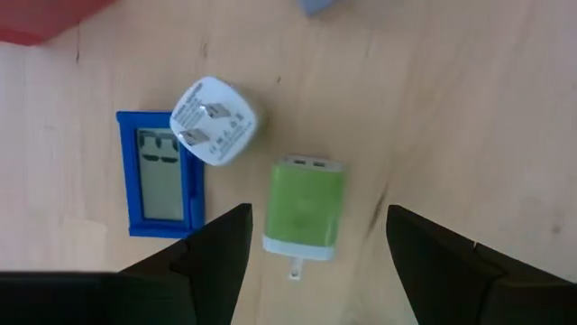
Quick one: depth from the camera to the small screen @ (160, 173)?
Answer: 14.2cm
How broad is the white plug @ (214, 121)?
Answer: 3.1cm
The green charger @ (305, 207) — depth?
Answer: 12.4cm
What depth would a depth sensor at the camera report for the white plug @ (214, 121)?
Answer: 11.1cm
